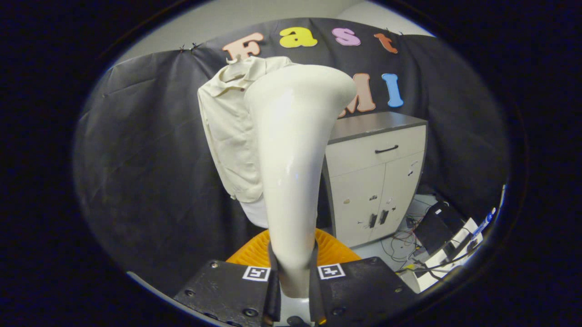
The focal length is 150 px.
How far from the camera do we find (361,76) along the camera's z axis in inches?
23.85

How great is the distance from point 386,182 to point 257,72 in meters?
0.662

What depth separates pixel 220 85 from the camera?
0.385m

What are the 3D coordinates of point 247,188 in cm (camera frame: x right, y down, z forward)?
(-18.7, 8.5, 56.0)

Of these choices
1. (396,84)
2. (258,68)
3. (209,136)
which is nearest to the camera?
(258,68)

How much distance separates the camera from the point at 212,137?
48.4 cm

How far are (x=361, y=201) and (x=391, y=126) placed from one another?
36.1 cm

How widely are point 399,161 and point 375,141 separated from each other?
6.22 inches

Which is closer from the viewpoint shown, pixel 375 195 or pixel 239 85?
pixel 239 85

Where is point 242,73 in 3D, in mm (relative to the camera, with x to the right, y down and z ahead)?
(-179, -373, 381)

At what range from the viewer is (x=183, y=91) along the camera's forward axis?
1.780ft

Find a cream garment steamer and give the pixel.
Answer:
[293, 150]

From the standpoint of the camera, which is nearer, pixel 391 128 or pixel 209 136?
pixel 391 128

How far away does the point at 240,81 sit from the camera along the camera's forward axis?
1.256ft

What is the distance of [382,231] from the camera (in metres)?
0.715

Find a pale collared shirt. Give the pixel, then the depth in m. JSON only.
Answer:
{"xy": [229, 136], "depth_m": 0.473}

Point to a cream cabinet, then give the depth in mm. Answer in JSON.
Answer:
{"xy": [377, 181], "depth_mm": 513}

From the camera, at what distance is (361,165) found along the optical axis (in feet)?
1.575

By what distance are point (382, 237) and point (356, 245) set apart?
18.8cm

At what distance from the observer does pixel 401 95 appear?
0.637m
